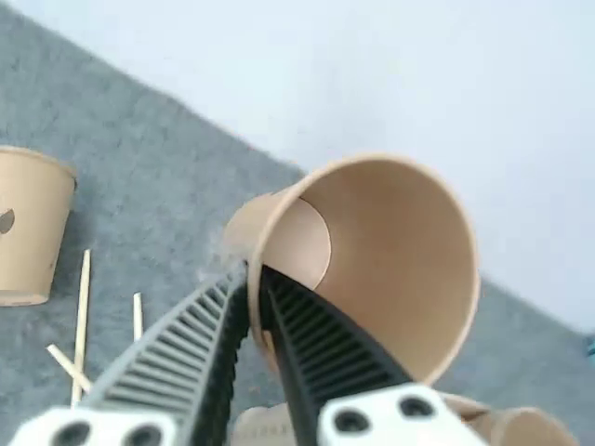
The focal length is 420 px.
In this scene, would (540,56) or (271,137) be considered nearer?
(540,56)

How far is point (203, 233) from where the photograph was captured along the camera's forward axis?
0.371 m

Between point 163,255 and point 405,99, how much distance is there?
0.260 metres

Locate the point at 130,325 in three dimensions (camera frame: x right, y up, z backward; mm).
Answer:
(-124, -75, -316)

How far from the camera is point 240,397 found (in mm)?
323

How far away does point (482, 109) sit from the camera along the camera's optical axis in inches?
14.82

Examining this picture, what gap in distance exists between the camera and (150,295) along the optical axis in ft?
1.088

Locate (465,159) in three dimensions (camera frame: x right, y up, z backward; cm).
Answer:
(17.0, 6.6, -42.2)

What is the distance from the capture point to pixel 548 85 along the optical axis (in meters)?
0.344

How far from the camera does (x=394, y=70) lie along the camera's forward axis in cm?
37.3

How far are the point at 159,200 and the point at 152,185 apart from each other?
0.050 ft

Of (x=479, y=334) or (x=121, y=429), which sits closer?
(x=121, y=429)

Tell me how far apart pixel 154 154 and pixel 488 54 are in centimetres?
29.5

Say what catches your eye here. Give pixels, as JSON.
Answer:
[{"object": "cup", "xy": [372, 260]}]

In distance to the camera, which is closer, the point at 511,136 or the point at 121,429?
the point at 121,429

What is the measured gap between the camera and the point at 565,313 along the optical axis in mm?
514

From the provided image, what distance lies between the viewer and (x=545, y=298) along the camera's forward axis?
0.511m

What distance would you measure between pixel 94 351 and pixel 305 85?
296 mm
